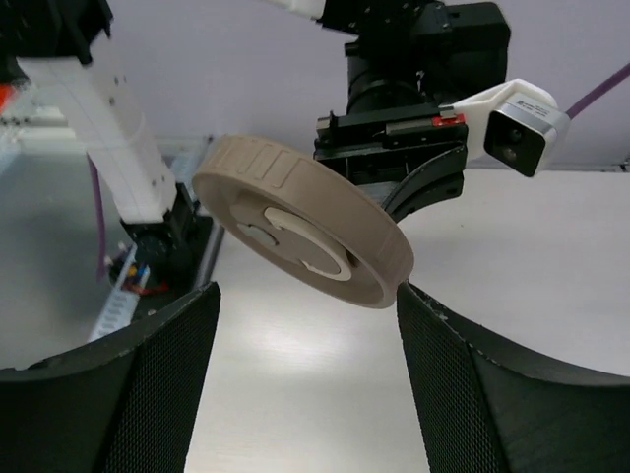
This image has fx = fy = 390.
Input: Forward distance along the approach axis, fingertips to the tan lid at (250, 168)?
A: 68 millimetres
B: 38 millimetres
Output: B: 38 millimetres
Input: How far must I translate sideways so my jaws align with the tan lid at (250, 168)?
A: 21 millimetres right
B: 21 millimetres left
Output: B: 21 millimetres left
